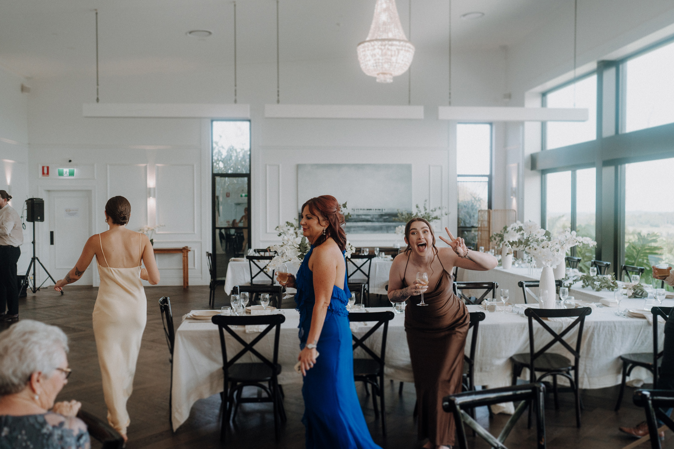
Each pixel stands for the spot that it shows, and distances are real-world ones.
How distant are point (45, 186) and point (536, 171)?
10461mm

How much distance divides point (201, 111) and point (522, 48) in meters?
7.12

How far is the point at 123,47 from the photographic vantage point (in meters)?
8.92

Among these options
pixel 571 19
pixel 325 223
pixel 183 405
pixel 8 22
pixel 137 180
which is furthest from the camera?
pixel 137 180

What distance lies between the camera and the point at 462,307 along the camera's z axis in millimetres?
3391

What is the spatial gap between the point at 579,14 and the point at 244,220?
752 cm

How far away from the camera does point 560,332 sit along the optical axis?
12.8 ft

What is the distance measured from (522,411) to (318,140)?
373 inches

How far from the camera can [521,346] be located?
3.95 m

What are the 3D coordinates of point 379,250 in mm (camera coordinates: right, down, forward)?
(784, 487, 9305)

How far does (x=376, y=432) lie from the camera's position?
361cm

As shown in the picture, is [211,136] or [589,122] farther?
[211,136]

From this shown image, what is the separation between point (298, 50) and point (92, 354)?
23.0 feet

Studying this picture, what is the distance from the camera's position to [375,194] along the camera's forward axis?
36.4 ft

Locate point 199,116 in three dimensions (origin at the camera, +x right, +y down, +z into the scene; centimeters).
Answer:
(-194, -153, 707)

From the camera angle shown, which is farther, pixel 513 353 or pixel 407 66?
pixel 407 66

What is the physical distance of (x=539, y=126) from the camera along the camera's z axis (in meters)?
10.6

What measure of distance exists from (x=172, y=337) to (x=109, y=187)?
804 cm

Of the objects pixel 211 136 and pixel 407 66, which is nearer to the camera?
pixel 407 66

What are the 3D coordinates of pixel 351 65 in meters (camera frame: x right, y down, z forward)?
(0.33, -3.51, 11.09)

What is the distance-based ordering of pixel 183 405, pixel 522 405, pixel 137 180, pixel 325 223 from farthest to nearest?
pixel 137 180, pixel 183 405, pixel 325 223, pixel 522 405

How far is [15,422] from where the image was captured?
4.62 ft

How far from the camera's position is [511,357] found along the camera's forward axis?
3906mm
